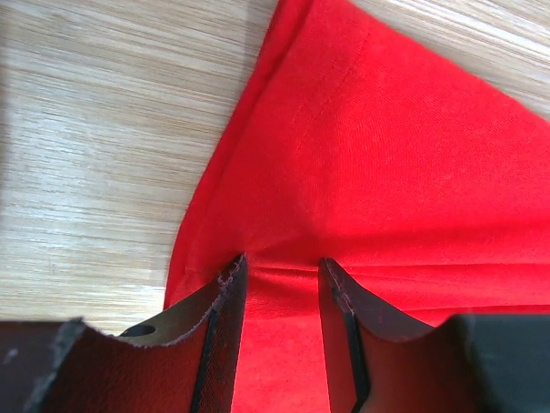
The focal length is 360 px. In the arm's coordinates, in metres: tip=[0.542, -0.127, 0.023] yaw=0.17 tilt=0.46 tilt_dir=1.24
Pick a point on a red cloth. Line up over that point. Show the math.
Red cloth: pixel (365, 154)
Where the gripper would land: (280, 256)
Error right in the image ≈ 0.032 m
Error up in the image ≈ 0.045 m
Image right, in the arm's axes = (cos(yaw), sin(yaw)) = (cos(0.17), sin(0.17)) = (0.986, 0.169)
Image up, in the arm's axes = (-sin(yaw), cos(yaw)) = (-0.169, 0.986)
Move = error right × image right + error up × image up = 0.032 × (0.986, 0.169) + 0.045 × (-0.169, 0.986) = (0.024, 0.050) m
New position = tip + move = (0.542, -0.127) + (0.024, 0.050) = (0.566, -0.077) m
Distance to move = √(0.024² + 0.050²) = 0.055 m
Lined up before the move (within 0.02 m)? 0.055 ≥ 0.02, so no
